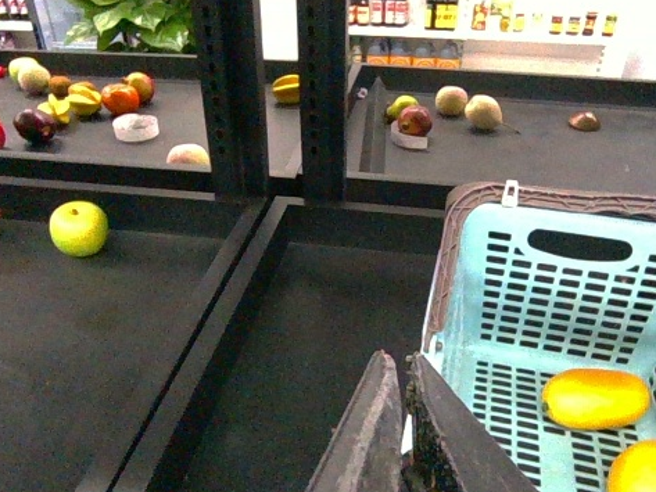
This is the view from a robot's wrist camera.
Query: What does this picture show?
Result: It shows a shop-like display of fruit on dark shelves, with a pale blue-green basket on the right and a gripper reaching in from below.
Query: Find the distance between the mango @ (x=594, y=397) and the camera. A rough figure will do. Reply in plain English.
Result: Around 54 cm.
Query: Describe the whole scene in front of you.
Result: I see dark shelving divided into sections, with various fruit-like items spread out on it and shelves of bottles and jars in the background. A pale blue-green plastic basket on the right holds yellow-orange items, and my gripper is visible at the bottom.
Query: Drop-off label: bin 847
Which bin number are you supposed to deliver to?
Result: Bin 847
